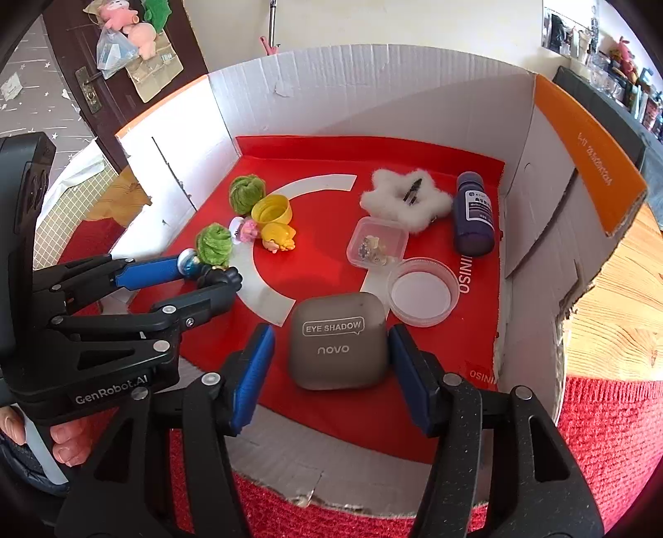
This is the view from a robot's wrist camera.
From the lens, the point at (507, 267) is about 13 centimeters away.
The distance separating the point at (523, 362) and the point at (284, 245) is roughly 15 centimeters.
A straight line from the point at (159, 125) to the point at (507, 267) would be 28 centimeters long.
Looking at the point at (284, 245) and the point at (136, 321), the camera sits closer to the point at (136, 321).
The estimated depth of the point at (523, 362) from the camera is 9 centimeters.
